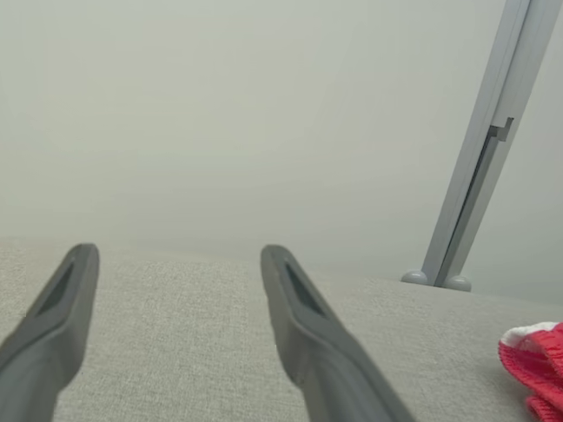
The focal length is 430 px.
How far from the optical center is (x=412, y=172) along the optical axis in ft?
2.325

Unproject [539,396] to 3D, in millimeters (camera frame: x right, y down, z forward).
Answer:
(151, 110, 278)

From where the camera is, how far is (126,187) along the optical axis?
2.341ft

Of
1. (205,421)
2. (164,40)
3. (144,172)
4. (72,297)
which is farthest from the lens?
(144,172)

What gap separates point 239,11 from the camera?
2.028 feet

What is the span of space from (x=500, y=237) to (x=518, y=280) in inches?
3.50

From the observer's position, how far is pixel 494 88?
669mm

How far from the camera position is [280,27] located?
62.8 cm

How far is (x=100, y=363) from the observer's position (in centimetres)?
26.7

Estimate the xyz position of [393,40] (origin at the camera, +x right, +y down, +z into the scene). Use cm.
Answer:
(15.1, -23.7, 63.9)

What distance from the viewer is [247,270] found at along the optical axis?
0.444 meters

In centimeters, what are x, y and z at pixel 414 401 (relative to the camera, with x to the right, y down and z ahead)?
(8.4, 12.3, 28.9)

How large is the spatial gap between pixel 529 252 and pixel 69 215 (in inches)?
30.73

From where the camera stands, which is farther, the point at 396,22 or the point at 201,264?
the point at 396,22

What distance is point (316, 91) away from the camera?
66.1cm

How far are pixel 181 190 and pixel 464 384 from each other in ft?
1.707

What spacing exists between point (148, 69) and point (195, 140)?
131mm

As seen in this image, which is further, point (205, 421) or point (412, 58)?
point (412, 58)

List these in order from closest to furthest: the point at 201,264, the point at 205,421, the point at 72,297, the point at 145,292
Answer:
the point at 72,297, the point at 205,421, the point at 145,292, the point at 201,264

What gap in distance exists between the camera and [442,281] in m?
0.783

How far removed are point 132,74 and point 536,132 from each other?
1.973 ft

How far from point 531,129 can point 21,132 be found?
0.802m
